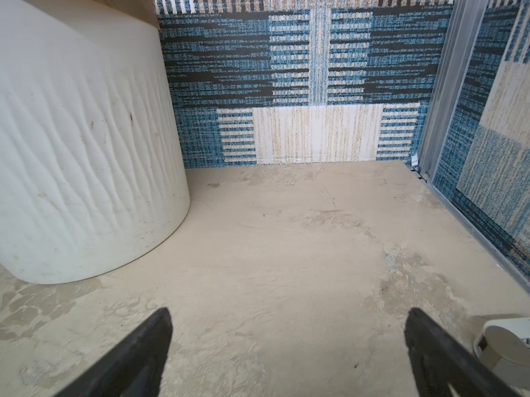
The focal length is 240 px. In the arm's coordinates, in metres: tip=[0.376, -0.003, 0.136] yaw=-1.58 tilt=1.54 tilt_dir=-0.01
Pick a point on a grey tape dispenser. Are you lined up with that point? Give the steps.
Grey tape dispenser: pixel (527, 351)
Spot straight below the gripper: below the image
Offset right in the image ≈ 0.173 m
Offset up in the image ≈ 0.039 m
Image right, in the arm's axes = (cos(yaw), sin(yaw)) = (cos(-1.58), sin(-1.58)) = (-0.009, -1.000)
Image up, in the arm's axes = (-sin(yaw), cos(yaw)) = (1.000, -0.009)
Move = offset right × image right + offset up × image up = 0.173 × (-0.009, -1.000) + 0.039 × (1.000, -0.009) = (0.037, -0.173) m
New position = tip + move = (0.376, -0.003) + (0.037, -0.173) = (0.413, -0.176) m
Distance to move = √(0.037² + (-0.173)²) = 0.177 m
Lined up (within 0.02 m)? 0.177 ≥ 0.02, so no
